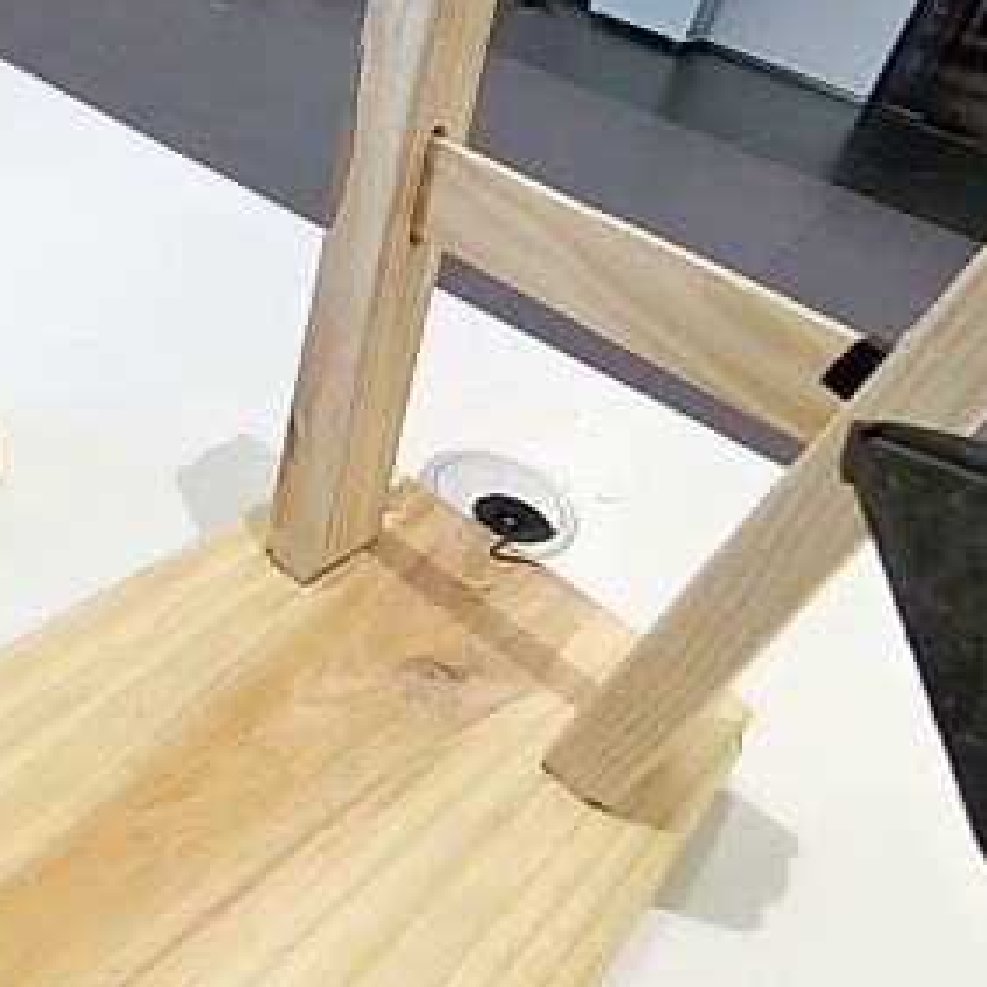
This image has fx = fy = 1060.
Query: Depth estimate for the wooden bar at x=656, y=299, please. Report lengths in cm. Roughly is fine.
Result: 24
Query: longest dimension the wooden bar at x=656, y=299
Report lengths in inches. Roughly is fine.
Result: 4
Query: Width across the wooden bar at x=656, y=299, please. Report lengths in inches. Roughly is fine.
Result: 1
